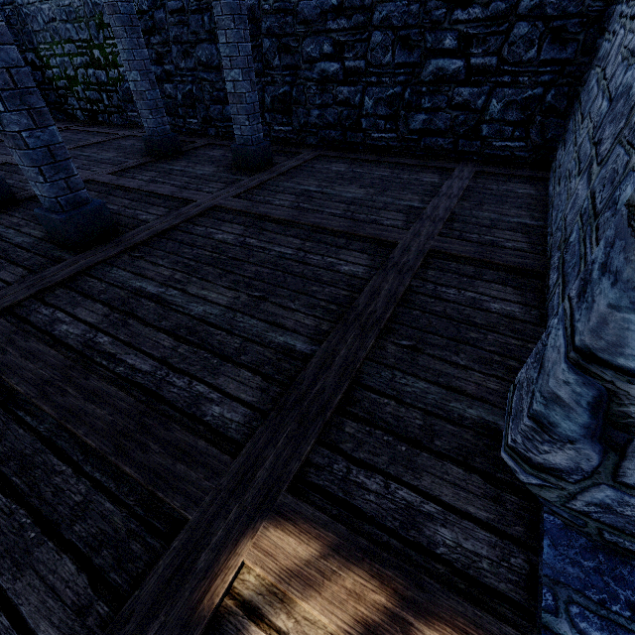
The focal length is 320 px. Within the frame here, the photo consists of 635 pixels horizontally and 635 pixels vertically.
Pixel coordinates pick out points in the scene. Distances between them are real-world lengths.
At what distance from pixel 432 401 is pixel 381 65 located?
248 inches

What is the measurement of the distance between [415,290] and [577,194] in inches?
62.9

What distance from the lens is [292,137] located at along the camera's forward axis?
716 centimetres

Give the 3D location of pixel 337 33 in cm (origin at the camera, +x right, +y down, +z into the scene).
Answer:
(37, -516, 577)

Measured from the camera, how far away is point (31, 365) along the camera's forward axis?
7.22ft

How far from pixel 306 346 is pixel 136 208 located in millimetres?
3793

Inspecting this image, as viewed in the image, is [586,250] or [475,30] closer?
[586,250]

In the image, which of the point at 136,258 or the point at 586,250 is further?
the point at 136,258

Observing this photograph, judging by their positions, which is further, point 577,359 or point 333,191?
point 333,191

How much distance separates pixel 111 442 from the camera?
1.74m

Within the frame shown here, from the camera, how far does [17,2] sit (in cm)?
969

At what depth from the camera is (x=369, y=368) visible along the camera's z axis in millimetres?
2121

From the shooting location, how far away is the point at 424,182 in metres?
4.99

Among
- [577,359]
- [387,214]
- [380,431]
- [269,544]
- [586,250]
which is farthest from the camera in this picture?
[387,214]

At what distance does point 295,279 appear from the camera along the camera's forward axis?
2982mm

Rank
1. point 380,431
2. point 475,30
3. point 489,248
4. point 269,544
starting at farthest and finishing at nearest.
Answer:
point 475,30 → point 489,248 → point 380,431 → point 269,544

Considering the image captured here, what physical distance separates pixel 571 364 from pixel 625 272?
0.32 m

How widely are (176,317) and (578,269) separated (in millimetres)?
2912

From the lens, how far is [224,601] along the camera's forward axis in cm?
124

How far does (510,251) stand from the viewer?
3.18 m

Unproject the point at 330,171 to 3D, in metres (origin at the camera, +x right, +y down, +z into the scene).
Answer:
(0.24, -2.59, 5.61)

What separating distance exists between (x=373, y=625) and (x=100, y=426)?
5.47 feet

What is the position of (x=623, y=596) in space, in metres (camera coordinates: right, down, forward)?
(1.14, 1.04, 1.18)
